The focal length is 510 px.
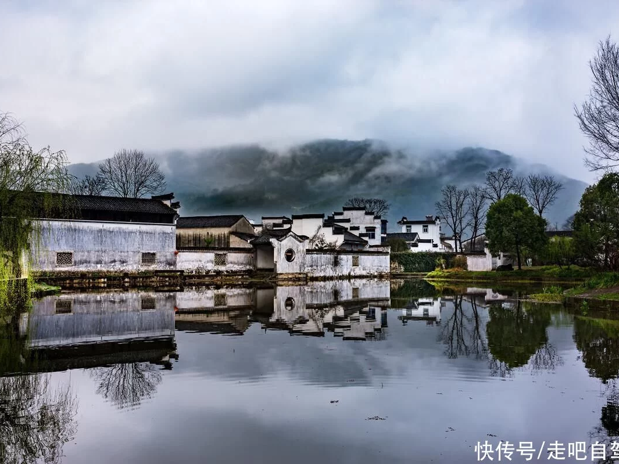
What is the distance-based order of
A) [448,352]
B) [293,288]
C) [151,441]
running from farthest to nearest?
1. [293,288]
2. [448,352]
3. [151,441]

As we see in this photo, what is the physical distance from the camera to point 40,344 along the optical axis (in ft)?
34.9

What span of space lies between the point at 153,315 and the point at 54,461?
465 inches

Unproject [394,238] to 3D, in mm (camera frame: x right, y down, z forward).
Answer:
(11243, 855, 67862)

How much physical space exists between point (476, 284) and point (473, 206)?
100 ft

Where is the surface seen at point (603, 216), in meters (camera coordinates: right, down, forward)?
(20.29, -1.04, 35.54)

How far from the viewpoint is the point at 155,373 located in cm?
831

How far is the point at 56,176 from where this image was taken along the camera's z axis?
15395 millimetres

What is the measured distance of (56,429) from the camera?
5.76m

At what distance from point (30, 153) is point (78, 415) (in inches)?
433

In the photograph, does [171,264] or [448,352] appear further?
[171,264]

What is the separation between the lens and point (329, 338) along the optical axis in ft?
39.9

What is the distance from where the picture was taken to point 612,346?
1077cm

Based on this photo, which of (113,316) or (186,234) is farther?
(186,234)

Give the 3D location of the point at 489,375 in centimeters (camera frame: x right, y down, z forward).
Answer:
(291, 232, 828)

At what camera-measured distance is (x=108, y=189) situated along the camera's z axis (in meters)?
59.5

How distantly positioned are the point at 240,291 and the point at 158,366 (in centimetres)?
2056

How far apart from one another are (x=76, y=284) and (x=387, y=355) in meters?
26.7

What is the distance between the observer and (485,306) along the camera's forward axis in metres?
20.8

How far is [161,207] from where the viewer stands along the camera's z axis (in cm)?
3768

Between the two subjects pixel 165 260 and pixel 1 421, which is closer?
pixel 1 421

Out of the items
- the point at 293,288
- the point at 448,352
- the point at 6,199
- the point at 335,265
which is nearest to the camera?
the point at 448,352

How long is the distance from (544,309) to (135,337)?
568 inches
